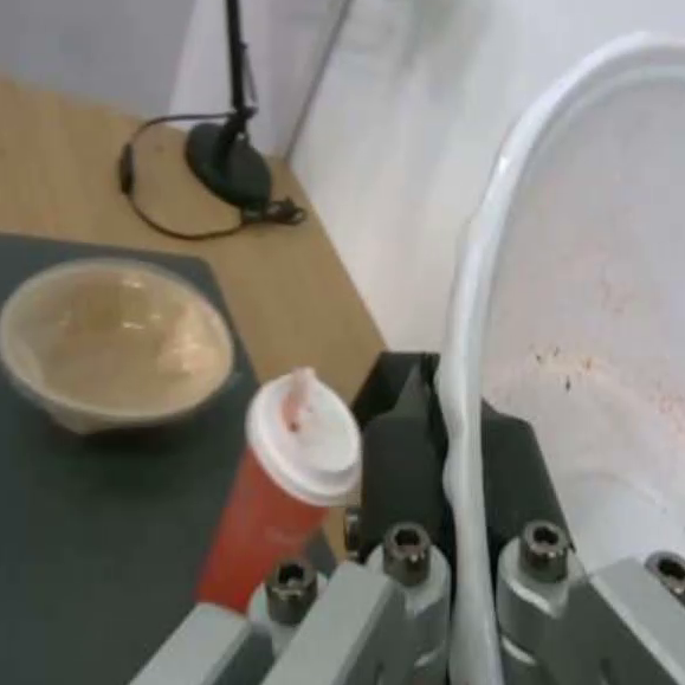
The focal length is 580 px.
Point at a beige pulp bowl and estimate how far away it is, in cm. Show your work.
Location: (111, 342)
Opposite edges: (103, 260), (125, 427)
Apparent size = √((125 − 103)² + (427 − 260)²) = 168 px
Real size ≈ 15.6 cm
Depth = focal length × real size ÷ apparent size = 580 × 15.6 ÷ 168 = 53.9 cm
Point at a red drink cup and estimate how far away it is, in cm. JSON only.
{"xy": [297, 472], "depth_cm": 40.1}
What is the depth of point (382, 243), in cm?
94.4
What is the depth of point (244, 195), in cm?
90.8
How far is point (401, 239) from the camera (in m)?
0.917
